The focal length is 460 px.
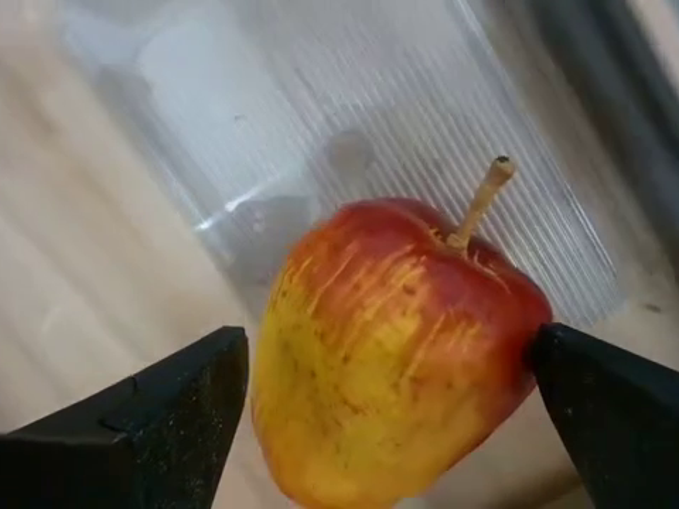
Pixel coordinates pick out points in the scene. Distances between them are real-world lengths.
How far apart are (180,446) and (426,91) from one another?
0.444ft

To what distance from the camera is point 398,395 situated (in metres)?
0.09

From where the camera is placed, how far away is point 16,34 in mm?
162

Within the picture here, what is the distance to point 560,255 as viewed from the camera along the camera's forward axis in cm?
16.9

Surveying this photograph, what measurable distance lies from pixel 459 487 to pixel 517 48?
0.562ft

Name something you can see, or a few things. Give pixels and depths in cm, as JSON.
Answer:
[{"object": "orange-red fruit", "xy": [392, 352], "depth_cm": 8.7}]

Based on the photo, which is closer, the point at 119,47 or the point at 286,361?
the point at 286,361

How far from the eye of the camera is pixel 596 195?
0.17m

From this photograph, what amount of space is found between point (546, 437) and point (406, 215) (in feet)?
0.45

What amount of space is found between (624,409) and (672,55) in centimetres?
13.2

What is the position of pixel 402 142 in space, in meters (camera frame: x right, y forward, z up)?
(0.022, 0.164, 0.040)

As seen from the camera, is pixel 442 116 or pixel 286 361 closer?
pixel 286 361

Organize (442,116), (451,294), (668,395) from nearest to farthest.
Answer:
1. (668,395)
2. (451,294)
3. (442,116)

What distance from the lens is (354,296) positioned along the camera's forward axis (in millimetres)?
90

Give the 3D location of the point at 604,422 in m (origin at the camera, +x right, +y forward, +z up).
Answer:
(0.047, 0.080, -0.030)

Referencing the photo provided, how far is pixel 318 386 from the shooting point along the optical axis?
93mm

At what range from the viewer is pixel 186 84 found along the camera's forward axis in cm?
16.3

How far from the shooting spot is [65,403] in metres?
0.19
